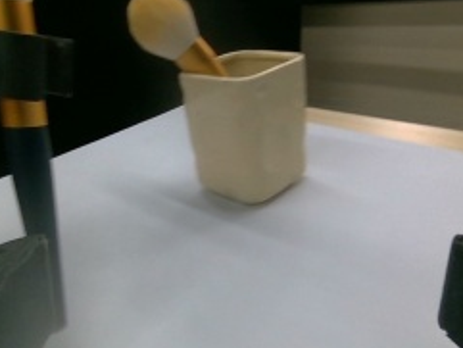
Q: If the gold ferrule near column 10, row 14 and the cup were slid sideways until both sat on one line of sight from the camera, which would be hidden behind the other, the gold ferrule or the cup?
A: The cup
Q: In a swap of the gold ferrule and the cup, is the cup's trip across the image toward the right or left?
A: Left
Q: Facing the camera, which way do I nudge the cup so it gets nearer the gold ferrule, my right or left?
A: Right
Q: If the gold ferrule were put where the cup is and the cup where the gold ferrule is, would the cup be moving away from the camera?
A: No
